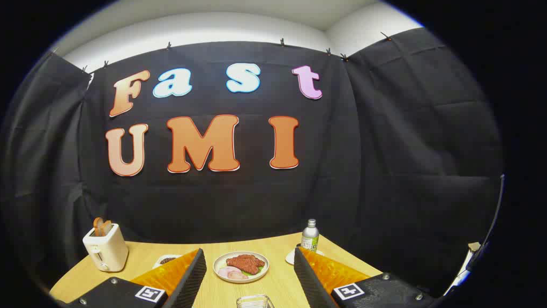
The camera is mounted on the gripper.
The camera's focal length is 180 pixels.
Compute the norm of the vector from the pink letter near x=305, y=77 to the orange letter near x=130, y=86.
1025 millimeters
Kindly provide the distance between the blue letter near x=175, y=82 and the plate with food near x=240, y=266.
1019 millimeters
